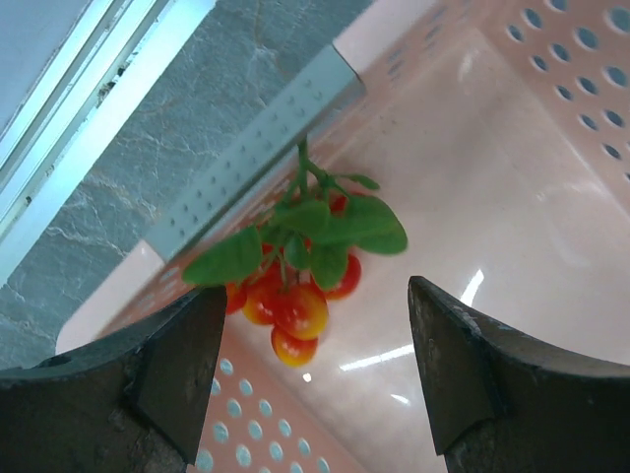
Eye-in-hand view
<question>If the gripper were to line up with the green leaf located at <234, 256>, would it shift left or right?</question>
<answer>left</answer>
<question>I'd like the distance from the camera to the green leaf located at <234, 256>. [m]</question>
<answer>0.130 metres</answer>
